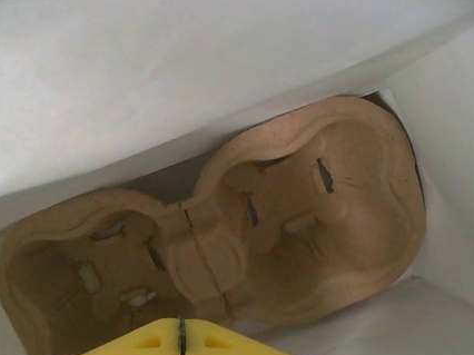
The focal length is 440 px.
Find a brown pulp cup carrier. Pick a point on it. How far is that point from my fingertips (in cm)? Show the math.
Where the fingertips would meet: at (183, 342), depth ≈ 9.3 cm
Brown pulp cup carrier: at (300, 223), depth ≈ 24.2 cm
Forward = object depth − fingertip depth = 24.2 − 9.3 = 14.9 cm
Right of the fingertips ≈ 6.7 cm
Down from the fingertips ≈ -1.1 cm
Distance = √(forward² + right² + down²) = √(14.9² + 6.7² + (-1.1)²) = 16.4 cm
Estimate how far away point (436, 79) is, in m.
0.19
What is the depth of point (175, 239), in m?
0.21
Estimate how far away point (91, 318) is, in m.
0.26
